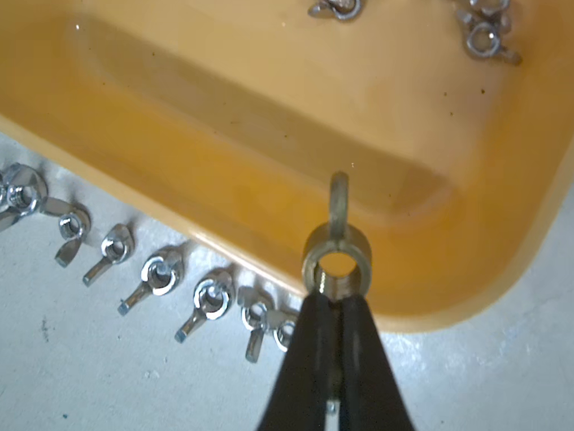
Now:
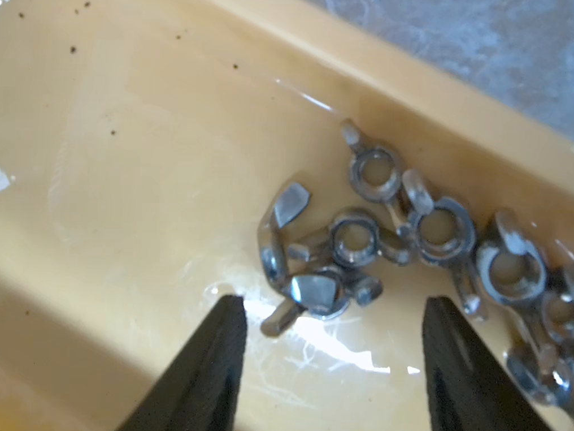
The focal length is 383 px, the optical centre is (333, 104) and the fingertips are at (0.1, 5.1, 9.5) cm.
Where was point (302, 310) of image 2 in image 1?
[332, 6]
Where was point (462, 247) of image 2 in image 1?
out of view
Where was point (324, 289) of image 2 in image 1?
out of view
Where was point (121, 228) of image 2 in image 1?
out of view
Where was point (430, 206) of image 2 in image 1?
out of view
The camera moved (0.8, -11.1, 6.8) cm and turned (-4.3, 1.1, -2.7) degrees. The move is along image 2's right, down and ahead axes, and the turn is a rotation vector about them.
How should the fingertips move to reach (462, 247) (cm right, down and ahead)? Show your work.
In image 1: out of view, so can't triangulate
Depth by eye ≈ 10.8 cm
Right of the camera ≈ 3.7 cm
Down from the camera ≈ 3.8 cm
From the fingertips = (right, down, depth) − fingertips = (3.7, 3.8, 10.8) − (0.1, 5.1, 9.5) = (3.6, -1.3, 1.3) cm
Between the fingers? no
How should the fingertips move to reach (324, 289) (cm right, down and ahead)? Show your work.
In image 1: out of view, so can't triangulate
Depth by eye ≈ 11.0 cm
Right of the camera ≈ -0.3 cm
Down from the camera ≈ 5.0 cm
From the fingertips = (right, down, depth) − fingertips = (-0.3, 5.0, 11.0) − (0.1, 5.1, 9.5) = (-0.4, -0.1, 1.5) cm
Between the fingers? maybe
